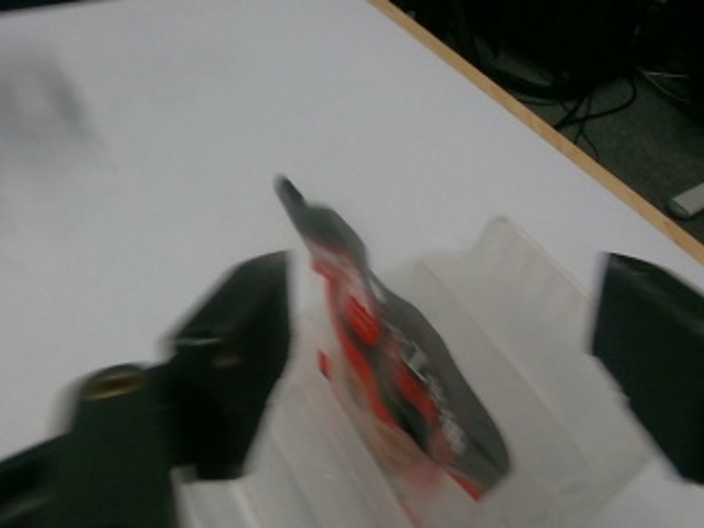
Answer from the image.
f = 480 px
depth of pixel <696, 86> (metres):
1.560
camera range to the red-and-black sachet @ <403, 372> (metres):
0.152
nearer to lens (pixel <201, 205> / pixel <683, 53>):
pixel <201, 205>
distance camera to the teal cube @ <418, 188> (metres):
not in frame
